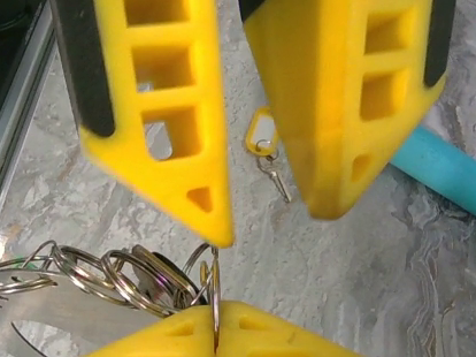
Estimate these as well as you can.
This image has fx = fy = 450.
Which sideways direction, as seen in the image, moves the gripper toward the yellow tag?
Right.
The teal tube: which way does the yellow tag have to move to get there, right or left?
Right.
